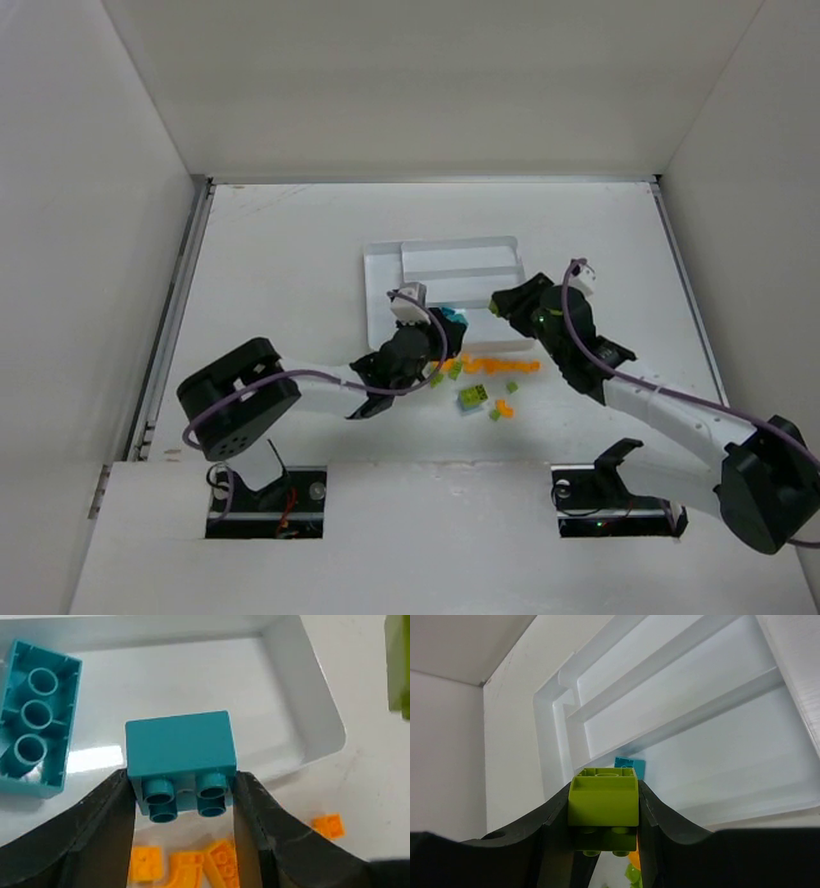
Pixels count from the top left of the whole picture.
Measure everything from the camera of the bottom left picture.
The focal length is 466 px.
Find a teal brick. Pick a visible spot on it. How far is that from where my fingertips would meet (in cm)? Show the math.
Where the fingertips would meet: pixel (191, 781), depth ≈ 14.9 cm
Teal brick: pixel (178, 756), depth ≈ 13.4 cm
Forward = object depth - fingertip depth = 13.4 - 14.9 = -1.5 cm
Right of the fingertips ≈ -0.3 cm
Down from the fingertips ≈ -0.9 cm
Distance = √(forward² + right² + down²) = √((-1.5)² + (-0.3)² + (-0.9)²) = 1.8 cm
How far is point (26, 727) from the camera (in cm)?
19.4
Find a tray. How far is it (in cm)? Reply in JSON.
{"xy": [299, 684], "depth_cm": 32.1}
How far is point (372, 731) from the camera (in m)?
0.39
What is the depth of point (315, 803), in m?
0.32
